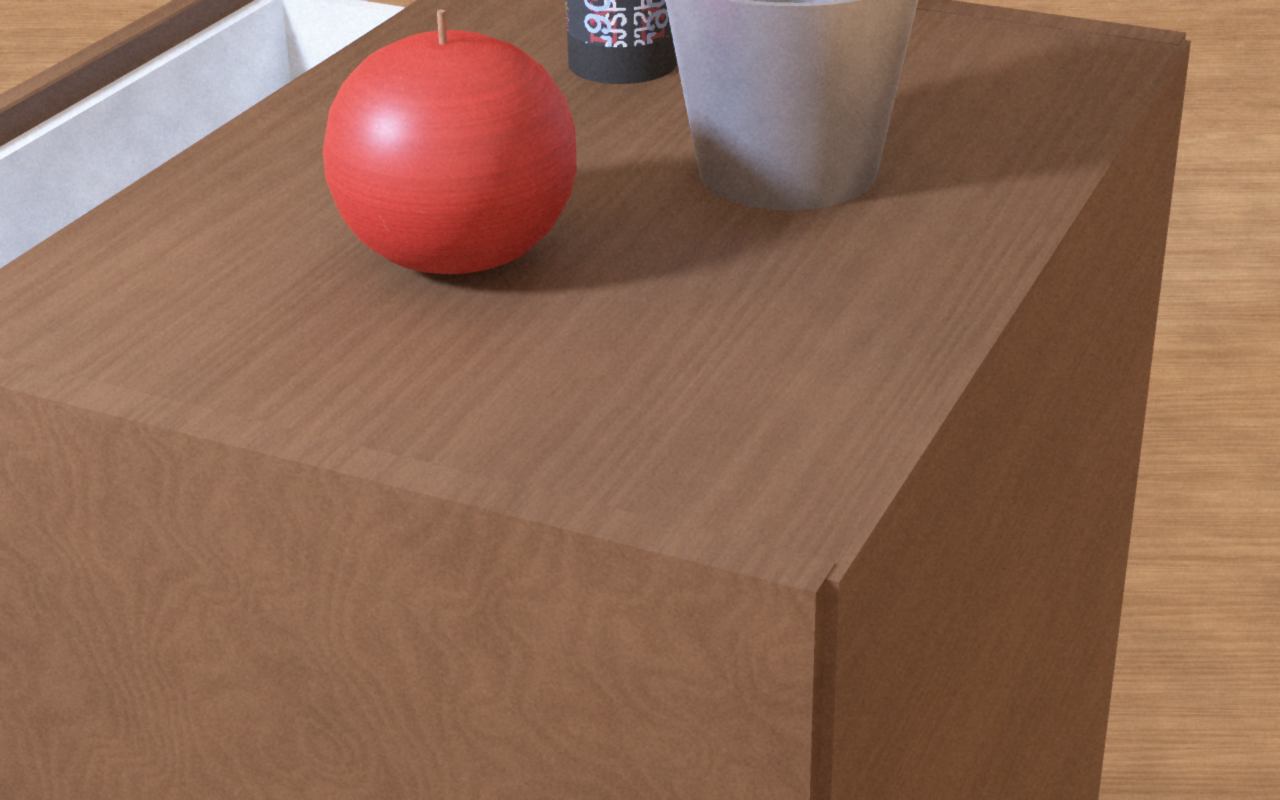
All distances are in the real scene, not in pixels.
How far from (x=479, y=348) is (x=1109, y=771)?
2.206 feet

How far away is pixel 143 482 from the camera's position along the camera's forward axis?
60.5 centimetres

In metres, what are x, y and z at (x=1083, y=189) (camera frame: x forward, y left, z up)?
(0.714, -0.150, 0.071)

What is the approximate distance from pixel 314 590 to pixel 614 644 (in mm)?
95

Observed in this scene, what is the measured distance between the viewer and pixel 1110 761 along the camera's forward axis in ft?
3.898

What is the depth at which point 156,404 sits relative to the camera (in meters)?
0.602

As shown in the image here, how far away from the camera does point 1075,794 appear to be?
37.66 inches

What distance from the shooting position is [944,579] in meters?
0.628

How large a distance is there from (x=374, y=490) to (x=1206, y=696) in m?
0.795

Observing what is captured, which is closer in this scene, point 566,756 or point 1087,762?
point 566,756

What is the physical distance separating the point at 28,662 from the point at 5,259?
22.7 cm

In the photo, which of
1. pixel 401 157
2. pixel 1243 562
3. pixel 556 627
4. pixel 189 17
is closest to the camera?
pixel 556 627

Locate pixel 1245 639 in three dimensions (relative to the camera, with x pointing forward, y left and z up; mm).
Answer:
(1282, -368, -145)

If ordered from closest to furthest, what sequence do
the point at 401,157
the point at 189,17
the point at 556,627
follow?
the point at 556,627 < the point at 401,157 < the point at 189,17

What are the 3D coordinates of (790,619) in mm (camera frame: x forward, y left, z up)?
(526, -38, -55)

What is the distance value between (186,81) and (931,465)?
1.533 feet

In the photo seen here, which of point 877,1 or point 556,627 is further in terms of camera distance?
point 877,1

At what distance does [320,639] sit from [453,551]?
0.210ft

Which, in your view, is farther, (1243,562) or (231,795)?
(1243,562)

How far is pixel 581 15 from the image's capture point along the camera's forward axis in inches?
31.24

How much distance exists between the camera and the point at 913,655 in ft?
2.006

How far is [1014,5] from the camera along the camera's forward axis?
2.218 metres

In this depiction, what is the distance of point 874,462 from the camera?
1.869ft
